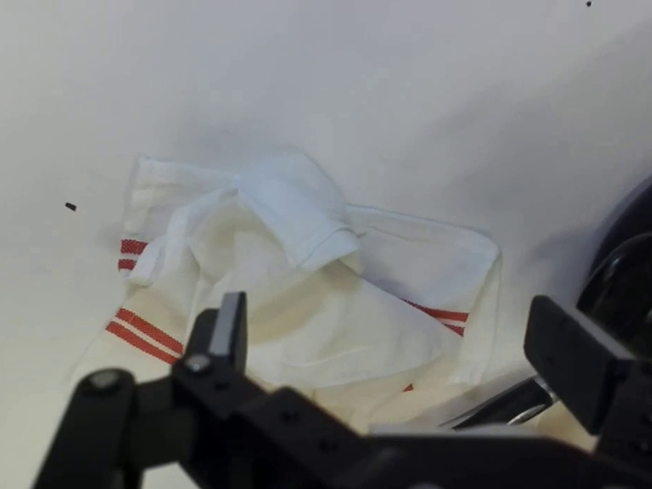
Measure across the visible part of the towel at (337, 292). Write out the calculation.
Physical size ≈ 30.3 cm
Edge pixels: (120, 251), (493, 322)
Size in the image = √((493 − 120)² + (322 − 251)²) = 380 px
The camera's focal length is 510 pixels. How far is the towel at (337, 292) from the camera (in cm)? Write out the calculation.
Distance = focal length × physical size / size in the image = 510 × 30.3 / 380 = 40.7 cm
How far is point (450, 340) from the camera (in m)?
0.422
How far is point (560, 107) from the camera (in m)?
0.353
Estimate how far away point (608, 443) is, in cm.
8.5
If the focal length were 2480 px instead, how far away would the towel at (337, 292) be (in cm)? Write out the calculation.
Distance = focal length × physical size / size in the image = 2480 × 30.3 / 380 = 197.7 cm
